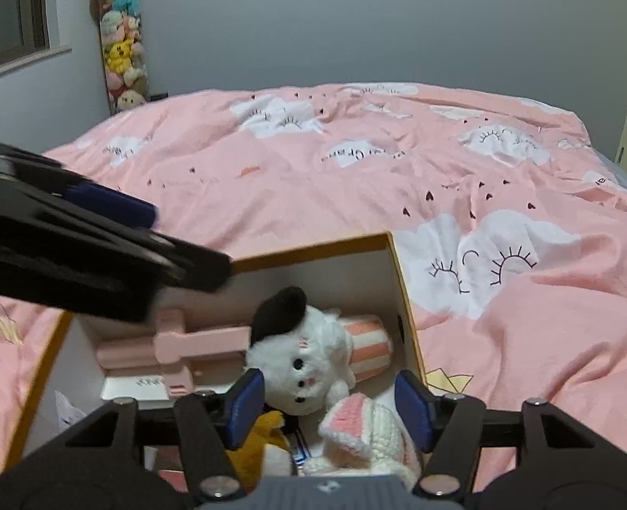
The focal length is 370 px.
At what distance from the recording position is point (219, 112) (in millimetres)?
833

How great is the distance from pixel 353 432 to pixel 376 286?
0.126 meters

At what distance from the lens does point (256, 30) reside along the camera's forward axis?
1.901 meters

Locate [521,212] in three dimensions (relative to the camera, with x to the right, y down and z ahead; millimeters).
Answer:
(247, -55, 401)

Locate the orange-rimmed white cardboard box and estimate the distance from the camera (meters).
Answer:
(395, 272), 0.241 meters

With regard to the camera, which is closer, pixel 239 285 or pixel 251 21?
pixel 239 285

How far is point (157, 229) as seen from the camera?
49.9cm

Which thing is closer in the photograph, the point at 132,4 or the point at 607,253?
the point at 607,253

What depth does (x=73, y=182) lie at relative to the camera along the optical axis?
0.156 m

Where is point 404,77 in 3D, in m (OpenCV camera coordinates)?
(0.496, -1.015, 1.926)

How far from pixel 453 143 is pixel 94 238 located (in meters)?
0.800

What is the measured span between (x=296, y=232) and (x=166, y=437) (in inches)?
14.35

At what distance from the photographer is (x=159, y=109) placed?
0.901m

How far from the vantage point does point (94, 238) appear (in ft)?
0.286

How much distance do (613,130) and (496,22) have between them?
1022 millimetres

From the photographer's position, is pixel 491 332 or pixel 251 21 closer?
pixel 491 332

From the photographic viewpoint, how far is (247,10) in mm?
1834

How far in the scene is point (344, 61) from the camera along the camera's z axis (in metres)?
1.942
